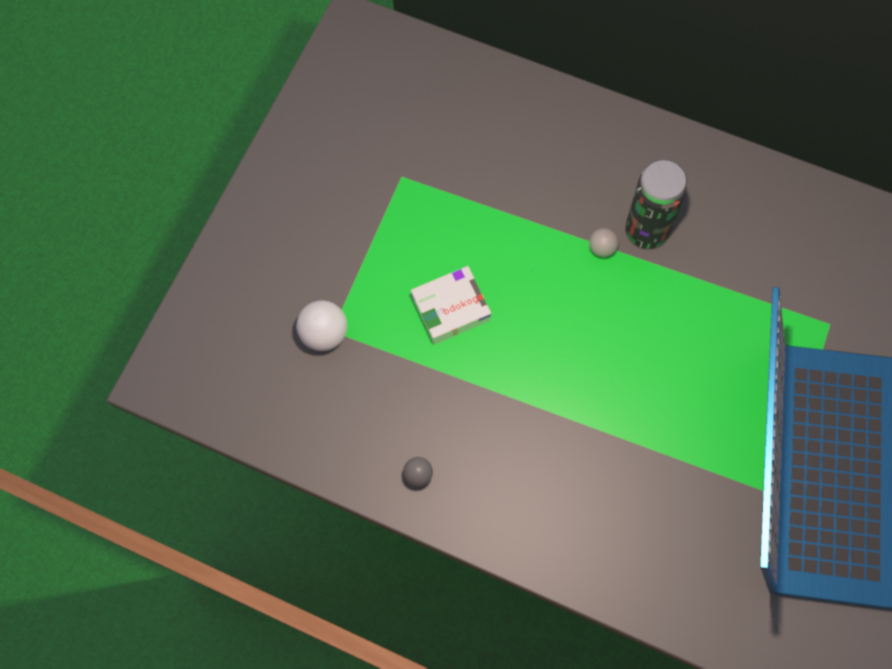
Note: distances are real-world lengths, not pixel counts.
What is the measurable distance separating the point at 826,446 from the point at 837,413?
0.158 ft

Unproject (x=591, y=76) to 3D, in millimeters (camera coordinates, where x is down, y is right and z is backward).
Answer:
(-447, 252, -1928)

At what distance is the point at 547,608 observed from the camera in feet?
7.126

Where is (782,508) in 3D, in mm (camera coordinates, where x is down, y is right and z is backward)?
(219, 423, -1396)

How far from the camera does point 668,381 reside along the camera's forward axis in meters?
1.466

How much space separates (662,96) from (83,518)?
1.177 m

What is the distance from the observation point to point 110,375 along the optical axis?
235.3 centimetres

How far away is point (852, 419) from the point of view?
56.31 inches

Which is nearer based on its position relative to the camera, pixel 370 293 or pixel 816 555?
pixel 816 555

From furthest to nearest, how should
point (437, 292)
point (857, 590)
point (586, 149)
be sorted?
point (586, 149), point (437, 292), point (857, 590)

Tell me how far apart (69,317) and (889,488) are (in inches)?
67.44

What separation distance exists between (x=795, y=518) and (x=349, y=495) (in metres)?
0.563

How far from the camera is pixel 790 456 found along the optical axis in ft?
4.649

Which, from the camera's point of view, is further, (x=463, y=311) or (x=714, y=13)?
(x=714, y=13)

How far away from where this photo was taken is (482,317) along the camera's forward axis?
1473mm

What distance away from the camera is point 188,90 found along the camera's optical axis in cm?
257.4

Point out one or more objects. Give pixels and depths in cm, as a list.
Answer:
- laptop (827,474): 140.7 cm

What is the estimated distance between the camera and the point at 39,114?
256.5 cm
